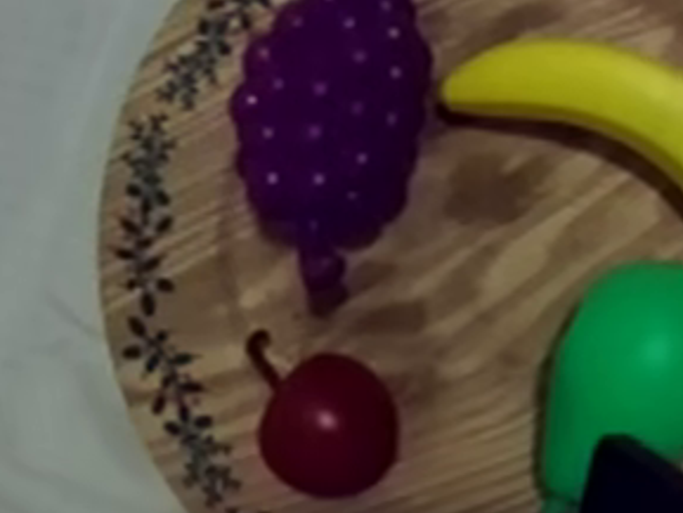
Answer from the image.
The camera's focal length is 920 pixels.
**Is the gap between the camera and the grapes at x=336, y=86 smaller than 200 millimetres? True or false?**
false

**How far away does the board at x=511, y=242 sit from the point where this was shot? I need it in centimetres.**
34.3 centimetres

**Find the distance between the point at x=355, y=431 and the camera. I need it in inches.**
12.1 inches

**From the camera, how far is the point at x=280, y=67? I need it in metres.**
0.317 metres

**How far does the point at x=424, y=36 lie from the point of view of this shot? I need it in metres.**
0.359 metres

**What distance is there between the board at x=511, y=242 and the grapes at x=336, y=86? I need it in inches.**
3.6 inches

